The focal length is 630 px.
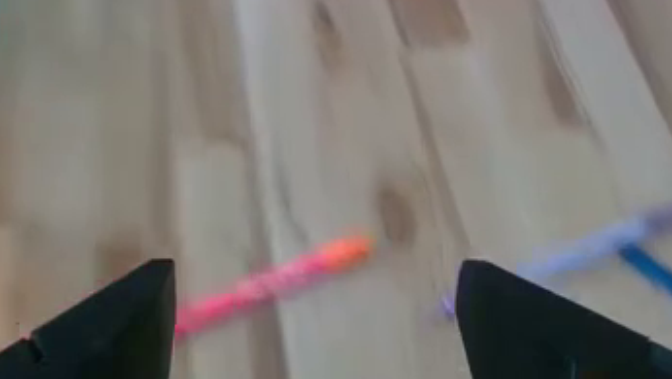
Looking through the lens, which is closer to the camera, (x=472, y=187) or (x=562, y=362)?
(x=562, y=362)

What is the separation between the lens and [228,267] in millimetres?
306

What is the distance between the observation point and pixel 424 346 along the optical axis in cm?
29.5

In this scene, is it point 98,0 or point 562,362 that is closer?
point 562,362

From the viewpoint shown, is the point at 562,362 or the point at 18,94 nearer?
the point at 562,362

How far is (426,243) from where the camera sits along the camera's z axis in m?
0.317

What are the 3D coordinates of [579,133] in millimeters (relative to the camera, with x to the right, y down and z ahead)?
(128, -30, 348)

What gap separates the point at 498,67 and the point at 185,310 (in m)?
0.217

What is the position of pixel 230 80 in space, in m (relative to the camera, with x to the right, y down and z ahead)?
(-0.061, -0.062, 0.354)

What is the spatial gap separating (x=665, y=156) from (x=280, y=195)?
0.201 m

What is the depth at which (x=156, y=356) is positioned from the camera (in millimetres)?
89

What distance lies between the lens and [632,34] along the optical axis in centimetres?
37.8

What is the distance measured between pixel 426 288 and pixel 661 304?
0.109 m

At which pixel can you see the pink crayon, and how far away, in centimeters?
(272, 280), 30.0 centimeters

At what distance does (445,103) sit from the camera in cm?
35.2

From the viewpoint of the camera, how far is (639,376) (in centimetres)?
7.1

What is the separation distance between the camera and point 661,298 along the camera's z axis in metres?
0.310

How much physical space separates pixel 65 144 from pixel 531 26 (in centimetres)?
27.4
